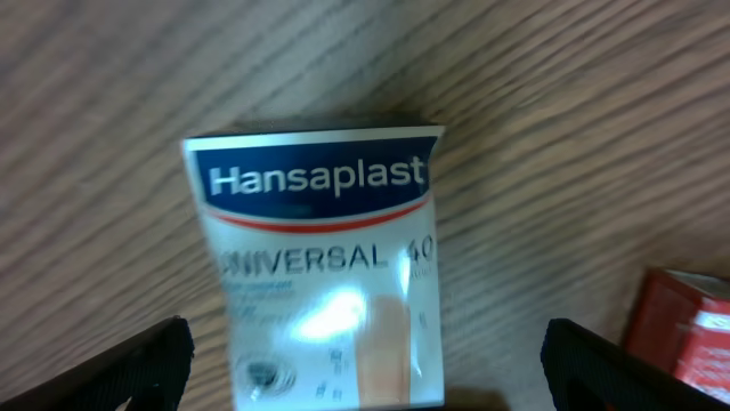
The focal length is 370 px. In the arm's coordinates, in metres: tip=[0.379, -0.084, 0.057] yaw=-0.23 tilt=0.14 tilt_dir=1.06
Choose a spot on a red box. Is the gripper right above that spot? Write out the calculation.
Red box: at (678, 336)
Where the gripper would land: (358, 291)
Offset right in the picture ~ 0.129 m
Offset up in the picture ~ -0.032 m
Picture right, in the arm's axes = (cos(yaw), sin(yaw)) = (cos(-0.23), sin(-0.23)) = (0.974, -0.228)
Picture up, in the arm's axes = (-sin(yaw), cos(yaw)) = (0.228, 0.974)
Move = offset right * picture right + offset up * picture up = 0.129 * (0.974, -0.228) + (-0.032) * (0.228, 0.974) = (0.118, -0.061) m
Goal = tip + move = (0.379, -0.084) + (0.118, -0.061) = (0.497, -0.145) m
Distance to move = sqrt(0.118**2 + (-0.061)**2) = 0.133 m
Lined up (within 0.02 m)? 0.133 >= 0.02, so no
